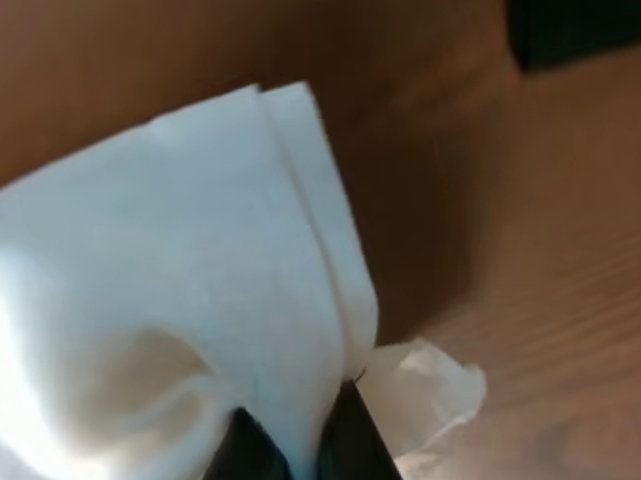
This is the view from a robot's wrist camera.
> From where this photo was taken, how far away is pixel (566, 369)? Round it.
It's about 35 cm away.
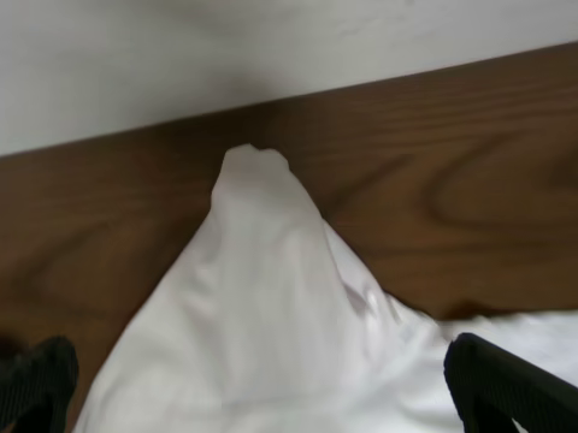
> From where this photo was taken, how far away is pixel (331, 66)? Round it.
It's about 28 cm away.
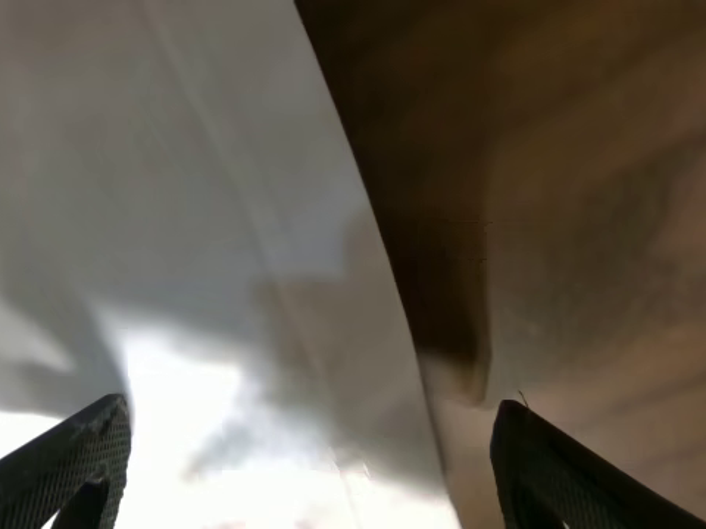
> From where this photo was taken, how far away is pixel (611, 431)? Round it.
It's about 11 cm away.
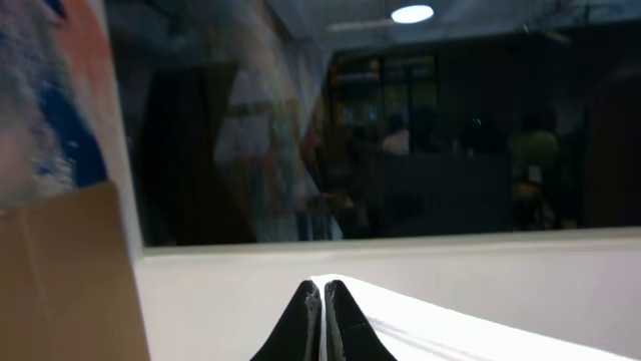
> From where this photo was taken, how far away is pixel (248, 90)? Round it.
It's about 70 cm away.
